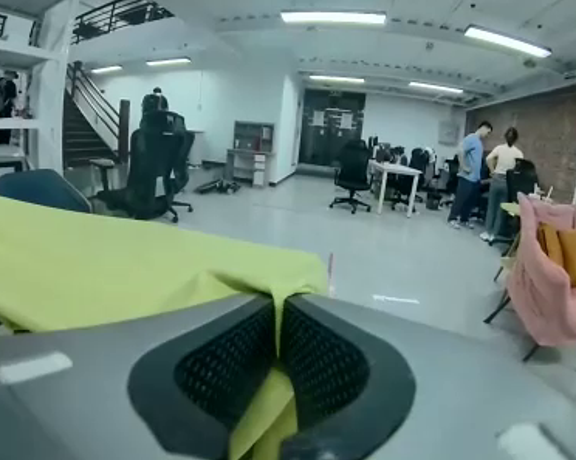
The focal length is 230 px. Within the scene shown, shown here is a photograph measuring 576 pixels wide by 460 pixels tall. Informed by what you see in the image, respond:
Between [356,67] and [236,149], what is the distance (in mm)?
3107

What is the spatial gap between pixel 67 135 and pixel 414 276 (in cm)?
552.9

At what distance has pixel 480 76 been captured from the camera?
323.4 cm

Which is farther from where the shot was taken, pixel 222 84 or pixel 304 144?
pixel 304 144

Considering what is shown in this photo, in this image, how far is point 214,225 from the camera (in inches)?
98.74

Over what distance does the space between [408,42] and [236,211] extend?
3707mm

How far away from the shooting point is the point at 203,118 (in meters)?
4.274

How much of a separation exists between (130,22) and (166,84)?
5.351ft

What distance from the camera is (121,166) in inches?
141.87

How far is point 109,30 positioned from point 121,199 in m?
4.998

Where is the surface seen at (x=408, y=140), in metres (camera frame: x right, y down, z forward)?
(2.718, -1.912, 4.630)

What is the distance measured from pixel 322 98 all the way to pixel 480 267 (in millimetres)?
4328

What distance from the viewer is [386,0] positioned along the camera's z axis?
5.821ft

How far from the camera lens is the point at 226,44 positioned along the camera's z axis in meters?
3.118

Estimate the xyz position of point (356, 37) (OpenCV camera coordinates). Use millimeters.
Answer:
(1139, -2978, 2831)

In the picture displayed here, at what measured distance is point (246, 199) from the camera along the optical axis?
353.5 cm

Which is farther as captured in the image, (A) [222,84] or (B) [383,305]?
(A) [222,84]

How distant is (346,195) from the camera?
14.240 feet

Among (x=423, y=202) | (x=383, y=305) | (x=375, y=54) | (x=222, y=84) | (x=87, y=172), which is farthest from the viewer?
(x=423, y=202)

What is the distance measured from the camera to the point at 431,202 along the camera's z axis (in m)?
4.131

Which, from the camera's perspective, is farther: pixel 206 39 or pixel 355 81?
pixel 355 81

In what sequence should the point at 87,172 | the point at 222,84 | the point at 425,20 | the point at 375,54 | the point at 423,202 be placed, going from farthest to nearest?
the point at 423,202 → the point at 222,84 → the point at 375,54 → the point at 87,172 → the point at 425,20

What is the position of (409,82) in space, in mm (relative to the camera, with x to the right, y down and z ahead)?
(2627, -2983, 3965)
